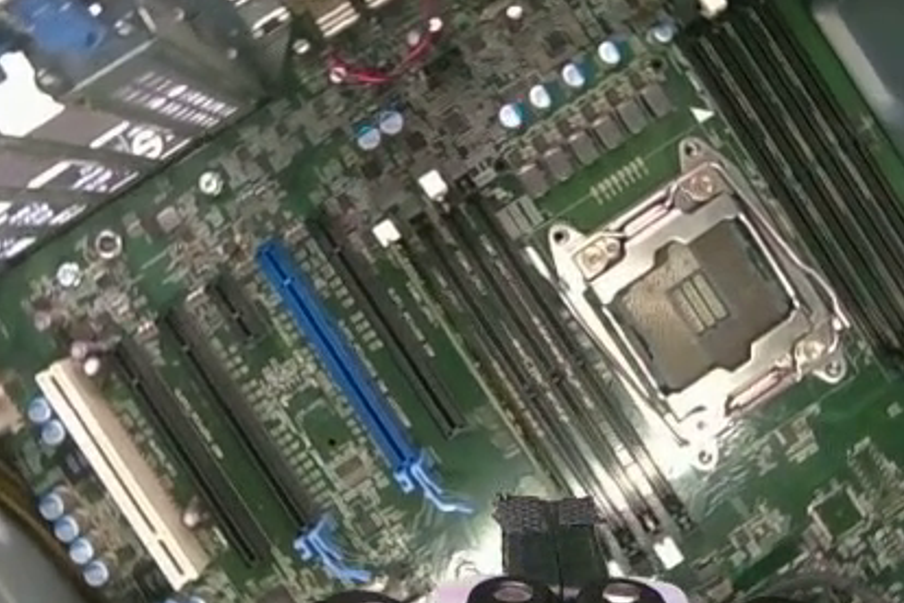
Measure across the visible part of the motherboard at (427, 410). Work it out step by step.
Real size ≈ 31.9 cm
Endpoints: (121, 598), (881, 133)
Apparent size = √((881 − 121)² + (598 − 133)²) = 891 px
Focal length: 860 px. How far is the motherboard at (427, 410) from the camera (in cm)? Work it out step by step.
Depth = focal length × real size / apparent size = 860 × 31.9 / 891 = 30.8 cm
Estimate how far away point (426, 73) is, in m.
0.30
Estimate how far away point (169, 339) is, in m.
0.30
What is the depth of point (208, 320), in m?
0.31
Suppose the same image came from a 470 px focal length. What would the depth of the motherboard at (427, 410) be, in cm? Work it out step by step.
Depth = focal length × real size / apparent size = 470 × 31.9 / 891 = 16.8 cm
